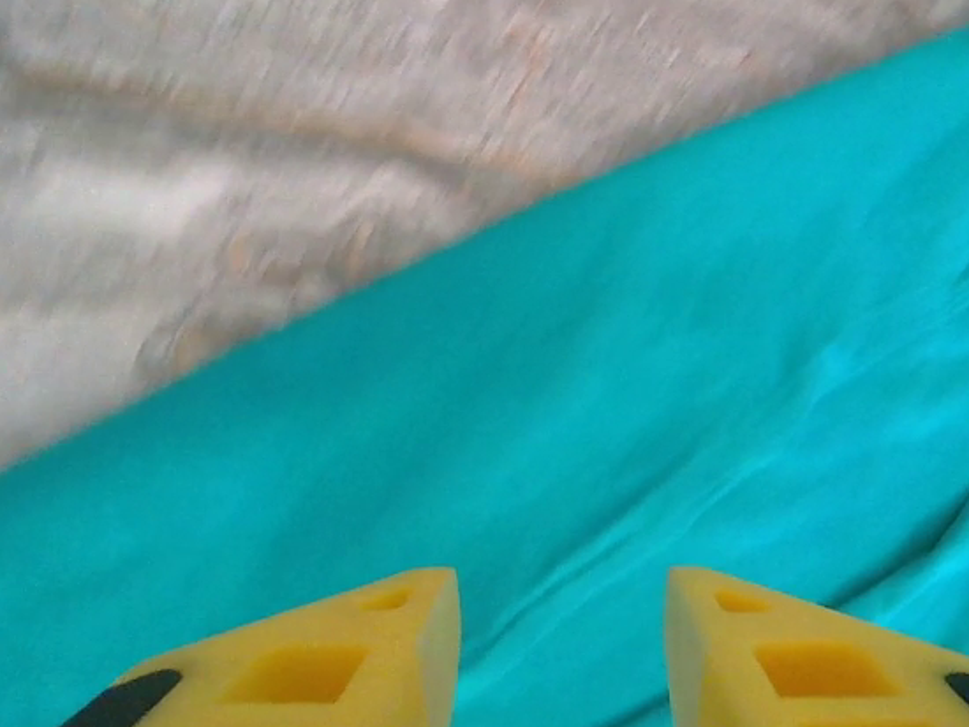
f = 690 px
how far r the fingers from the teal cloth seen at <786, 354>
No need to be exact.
0.13 m
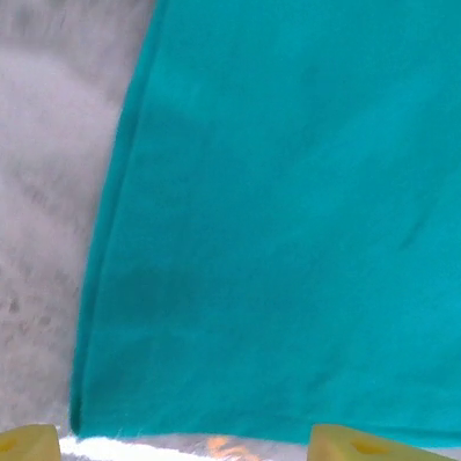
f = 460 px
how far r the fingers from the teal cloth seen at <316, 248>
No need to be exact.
0.07 m
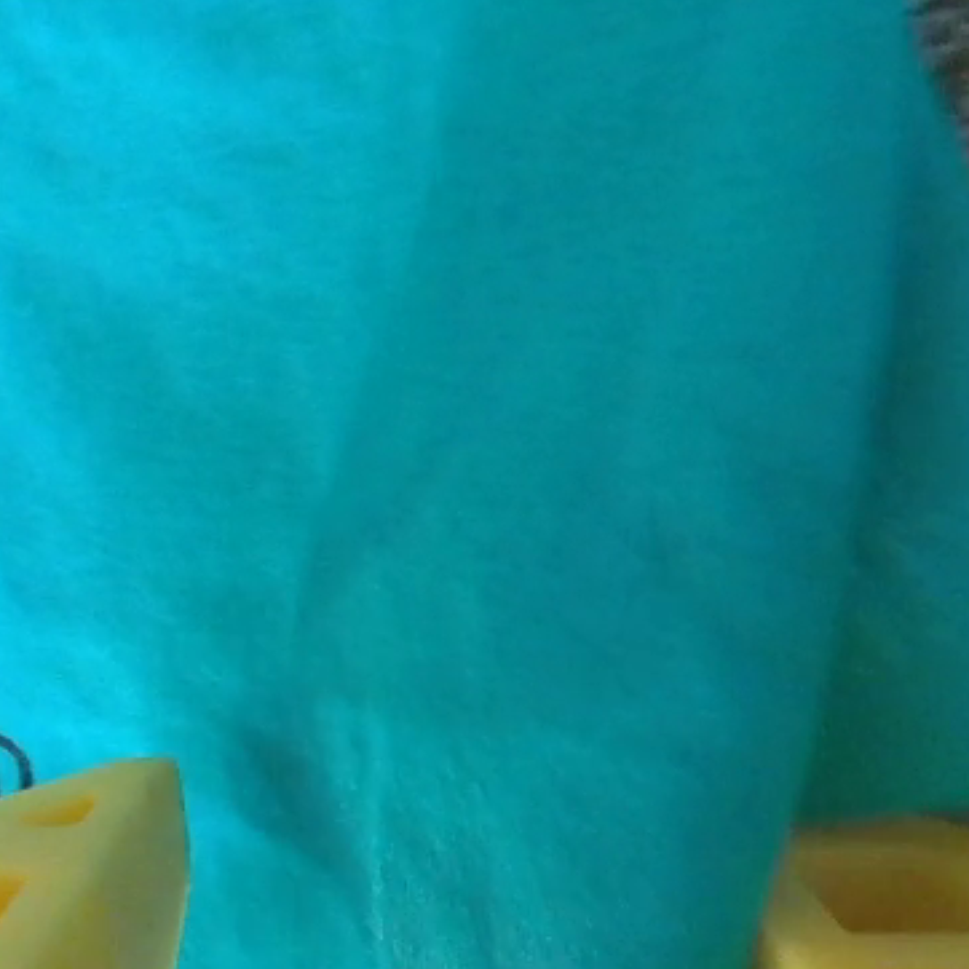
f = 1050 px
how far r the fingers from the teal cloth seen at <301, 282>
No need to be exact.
0.05 m
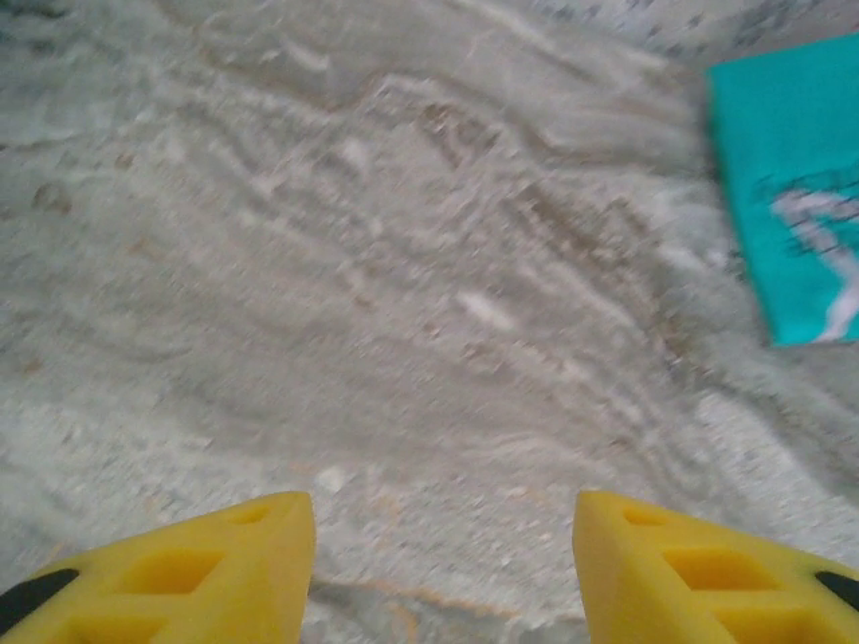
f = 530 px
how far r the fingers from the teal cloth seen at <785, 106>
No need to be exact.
0.41 m
